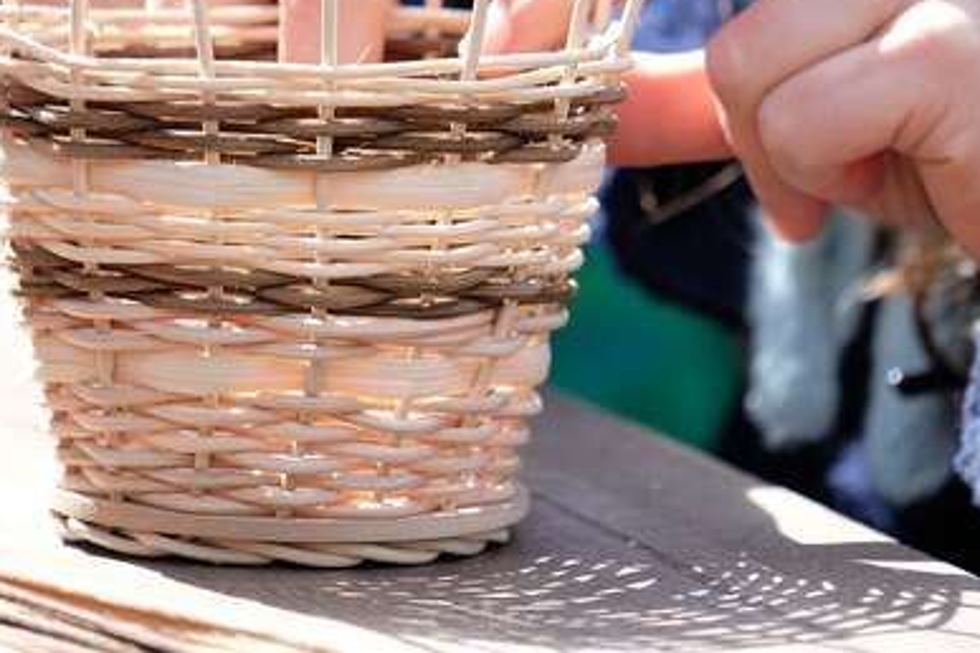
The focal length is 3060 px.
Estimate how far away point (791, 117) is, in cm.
55.9
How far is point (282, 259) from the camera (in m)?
0.498
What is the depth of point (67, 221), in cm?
50.3
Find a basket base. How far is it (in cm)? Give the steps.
Location: (282, 535)
Endpoints: (59, 530), (505, 535)
Size in pixels = √((505 − 59)² + (535 − 530)²) = 446 px
Real size ≈ 7.6 cm
Depth = focal length × real size ÷ size in pixels = 3060 × 7.6 ÷ 446 = 52.1 cm
